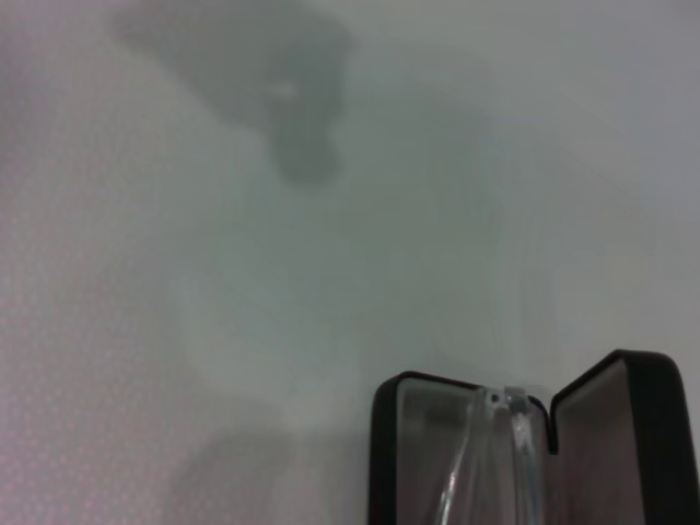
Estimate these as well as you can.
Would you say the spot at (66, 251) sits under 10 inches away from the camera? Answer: Yep
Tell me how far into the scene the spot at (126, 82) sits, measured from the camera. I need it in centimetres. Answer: 20.9 centimetres
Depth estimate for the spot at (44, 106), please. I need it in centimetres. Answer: 19.4 centimetres
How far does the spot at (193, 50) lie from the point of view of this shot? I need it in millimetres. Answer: 226 millimetres
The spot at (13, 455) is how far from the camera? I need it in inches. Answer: 6.3 inches
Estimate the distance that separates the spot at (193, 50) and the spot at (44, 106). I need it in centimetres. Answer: 5.4 centimetres
